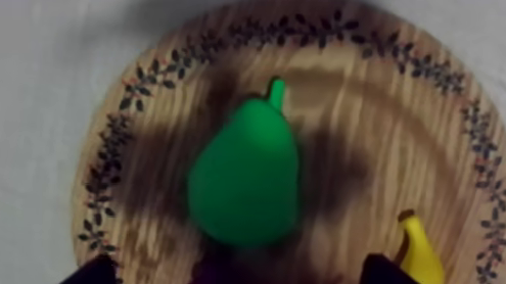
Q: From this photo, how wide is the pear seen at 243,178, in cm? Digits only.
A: 5.4
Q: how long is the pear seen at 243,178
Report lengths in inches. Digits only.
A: 3.0
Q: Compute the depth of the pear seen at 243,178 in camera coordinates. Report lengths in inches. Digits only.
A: 7.9
